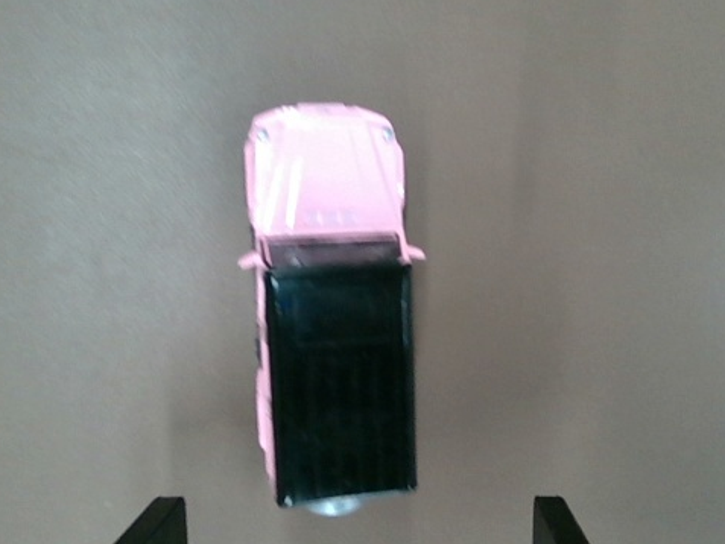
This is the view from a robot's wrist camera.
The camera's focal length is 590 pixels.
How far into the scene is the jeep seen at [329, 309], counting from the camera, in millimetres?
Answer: Around 166 mm.
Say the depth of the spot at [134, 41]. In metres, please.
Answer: Its depth is about 0.198 m.
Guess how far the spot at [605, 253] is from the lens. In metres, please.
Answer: It's roughly 0.226 m from the lens.
